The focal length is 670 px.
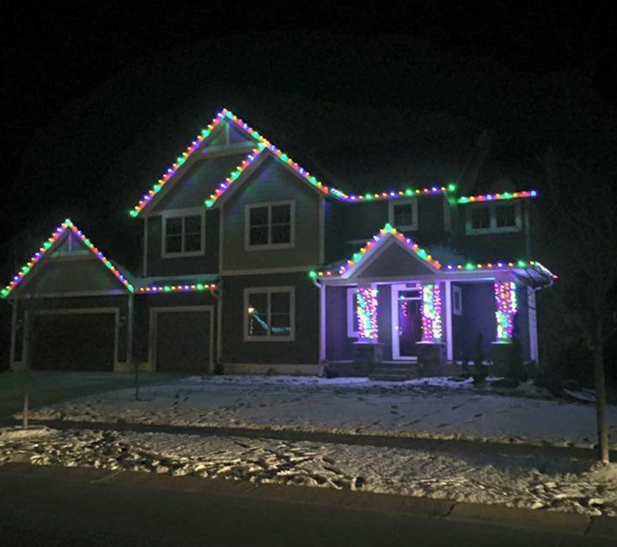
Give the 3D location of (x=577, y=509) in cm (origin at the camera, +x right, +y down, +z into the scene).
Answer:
(253, 222, 638)

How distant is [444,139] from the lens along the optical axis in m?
22.9

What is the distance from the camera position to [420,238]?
66.2 feet

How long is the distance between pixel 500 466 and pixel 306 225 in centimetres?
1350

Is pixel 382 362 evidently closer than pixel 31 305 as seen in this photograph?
No

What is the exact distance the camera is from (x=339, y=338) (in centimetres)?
2060

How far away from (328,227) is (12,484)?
14.1 meters

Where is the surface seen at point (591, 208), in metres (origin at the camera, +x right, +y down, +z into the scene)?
(3.58, -0.83, 8.52)

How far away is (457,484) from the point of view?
727 cm

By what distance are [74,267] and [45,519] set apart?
726 inches

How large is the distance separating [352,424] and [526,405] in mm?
3938

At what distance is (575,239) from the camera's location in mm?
8301

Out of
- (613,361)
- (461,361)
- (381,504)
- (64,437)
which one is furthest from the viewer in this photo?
(461,361)

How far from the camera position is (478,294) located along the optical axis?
2013cm

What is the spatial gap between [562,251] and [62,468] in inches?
277

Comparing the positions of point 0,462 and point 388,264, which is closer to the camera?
point 0,462

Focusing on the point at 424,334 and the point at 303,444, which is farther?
the point at 424,334

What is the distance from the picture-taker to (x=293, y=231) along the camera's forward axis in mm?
20870

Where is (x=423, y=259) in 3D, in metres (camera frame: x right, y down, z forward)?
(3.13, -0.40, 18.37)

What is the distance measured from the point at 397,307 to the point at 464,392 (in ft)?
16.9

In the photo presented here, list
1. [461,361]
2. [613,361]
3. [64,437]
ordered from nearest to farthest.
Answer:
1. [64,437]
2. [613,361]
3. [461,361]

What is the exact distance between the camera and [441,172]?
2037 centimetres

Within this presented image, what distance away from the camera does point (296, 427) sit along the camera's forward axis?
10.9 meters
